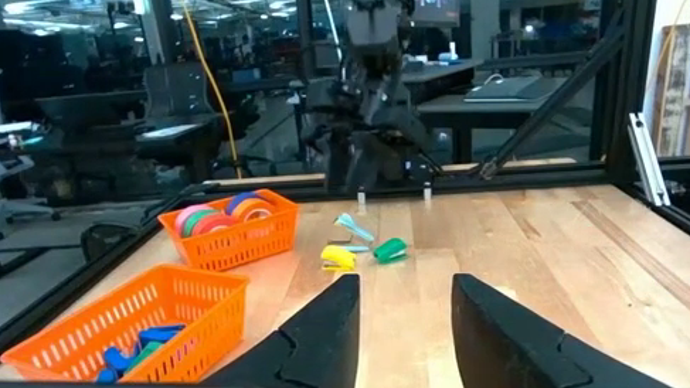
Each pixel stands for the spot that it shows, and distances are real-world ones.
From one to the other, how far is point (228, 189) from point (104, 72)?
322.6 centimetres

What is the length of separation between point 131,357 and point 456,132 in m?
1.036

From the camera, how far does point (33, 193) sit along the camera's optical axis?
3612 millimetres

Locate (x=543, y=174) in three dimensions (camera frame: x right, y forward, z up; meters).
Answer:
(0.331, 0.754, 0.032)

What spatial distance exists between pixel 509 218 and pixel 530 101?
0.664 meters

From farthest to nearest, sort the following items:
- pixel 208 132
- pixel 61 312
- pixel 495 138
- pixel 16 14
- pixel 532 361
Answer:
pixel 16 14 > pixel 208 132 > pixel 495 138 > pixel 61 312 > pixel 532 361

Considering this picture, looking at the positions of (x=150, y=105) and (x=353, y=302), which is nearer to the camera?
(x=353, y=302)

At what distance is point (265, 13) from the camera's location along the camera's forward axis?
11.386 ft

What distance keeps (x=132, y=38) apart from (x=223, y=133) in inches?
58.10

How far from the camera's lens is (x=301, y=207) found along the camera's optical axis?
0.763 metres

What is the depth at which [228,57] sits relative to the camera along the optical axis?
11.543 ft

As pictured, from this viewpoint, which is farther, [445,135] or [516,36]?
[516,36]

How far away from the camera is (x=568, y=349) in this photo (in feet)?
0.217

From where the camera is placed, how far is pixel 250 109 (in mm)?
3578

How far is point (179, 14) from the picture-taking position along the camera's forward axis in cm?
344.8

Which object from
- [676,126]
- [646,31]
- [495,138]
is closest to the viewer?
[646,31]

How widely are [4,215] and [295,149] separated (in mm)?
2227

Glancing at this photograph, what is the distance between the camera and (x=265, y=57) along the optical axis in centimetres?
352.5

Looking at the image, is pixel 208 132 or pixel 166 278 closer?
pixel 166 278

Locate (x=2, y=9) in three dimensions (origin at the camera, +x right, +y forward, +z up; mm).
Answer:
(-2463, 3418, 1326)

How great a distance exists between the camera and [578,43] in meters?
3.482

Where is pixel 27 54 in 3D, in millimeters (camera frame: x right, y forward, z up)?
(-2313, 3445, 1015)

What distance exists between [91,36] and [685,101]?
419.9 cm
